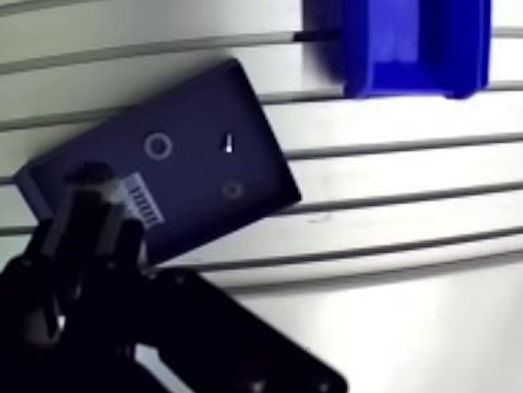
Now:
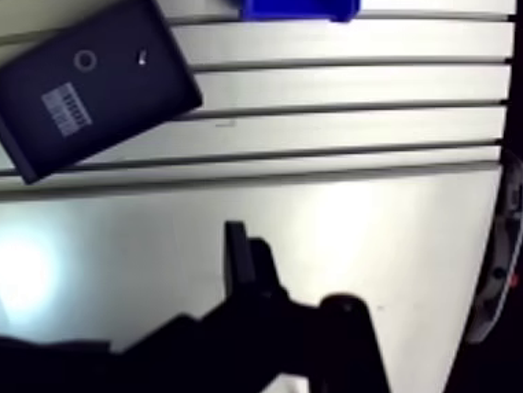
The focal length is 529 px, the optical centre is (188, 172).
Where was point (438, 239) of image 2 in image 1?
out of view
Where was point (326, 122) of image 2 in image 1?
[428, 211]
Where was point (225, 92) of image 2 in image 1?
[322, 182]
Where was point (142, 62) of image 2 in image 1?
[228, 149]
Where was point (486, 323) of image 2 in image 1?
out of view
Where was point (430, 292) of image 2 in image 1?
[519, 379]
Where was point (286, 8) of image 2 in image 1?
[398, 84]
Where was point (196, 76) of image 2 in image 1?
[291, 165]
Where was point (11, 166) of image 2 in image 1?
hidden
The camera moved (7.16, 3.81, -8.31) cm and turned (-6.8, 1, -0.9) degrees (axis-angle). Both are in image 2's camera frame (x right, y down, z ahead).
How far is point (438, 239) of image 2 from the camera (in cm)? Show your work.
In image 1: out of view, so can't triangulate
Depth by eye ≈ 59.4 cm
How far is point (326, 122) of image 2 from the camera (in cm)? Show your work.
In image 1: (428, 211)
Lens distortion: too large to triangulate
Depth by eye ≈ 54.8 cm
